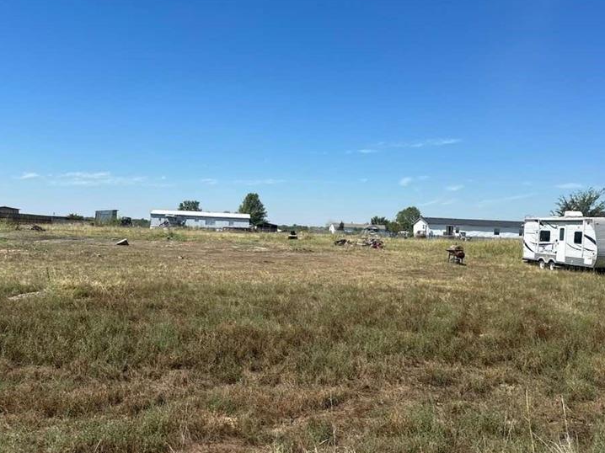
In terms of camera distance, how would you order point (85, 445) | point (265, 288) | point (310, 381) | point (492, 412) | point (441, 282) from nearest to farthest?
1. point (85, 445)
2. point (492, 412)
3. point (310, 381)
4. point (265, 288)
5. point (441, 282)

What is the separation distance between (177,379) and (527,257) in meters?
27.7

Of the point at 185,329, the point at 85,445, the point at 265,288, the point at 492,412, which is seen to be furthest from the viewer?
the point at 265,288

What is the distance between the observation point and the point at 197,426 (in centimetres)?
496

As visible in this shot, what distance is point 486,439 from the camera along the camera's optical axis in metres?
4.76

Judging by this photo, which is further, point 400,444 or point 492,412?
point 492,412

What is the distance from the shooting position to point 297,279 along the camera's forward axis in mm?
16539

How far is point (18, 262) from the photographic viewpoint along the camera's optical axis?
1896cm

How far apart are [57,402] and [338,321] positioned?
17.3 feet

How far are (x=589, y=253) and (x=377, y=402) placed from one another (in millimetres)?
21414

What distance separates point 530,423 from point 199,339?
15.9ft

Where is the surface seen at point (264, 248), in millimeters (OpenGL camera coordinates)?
(-3175, -1902, -39448)

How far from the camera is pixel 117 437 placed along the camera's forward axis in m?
4.43

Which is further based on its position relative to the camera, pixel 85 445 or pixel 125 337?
pixel 125 337

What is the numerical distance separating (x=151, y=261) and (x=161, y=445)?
18.5m

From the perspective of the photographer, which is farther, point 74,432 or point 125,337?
point 125,337

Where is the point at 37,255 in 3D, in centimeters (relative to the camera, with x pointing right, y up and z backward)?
(-1293, -145, -2314)

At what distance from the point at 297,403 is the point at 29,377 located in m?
3.55

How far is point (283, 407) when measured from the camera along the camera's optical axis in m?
5.65

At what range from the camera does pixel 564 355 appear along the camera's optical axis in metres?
7.98

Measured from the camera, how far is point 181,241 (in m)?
48.0

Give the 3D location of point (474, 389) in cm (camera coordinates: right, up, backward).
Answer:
(237, -226, -664)

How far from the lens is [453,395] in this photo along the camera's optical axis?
6.42m
